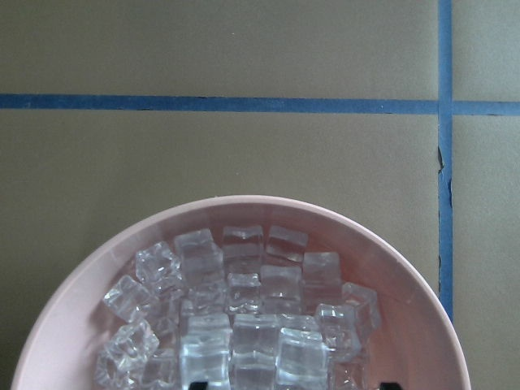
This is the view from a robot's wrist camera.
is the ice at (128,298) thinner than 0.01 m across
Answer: No
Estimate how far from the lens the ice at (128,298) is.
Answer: Looks like 0.204 m.
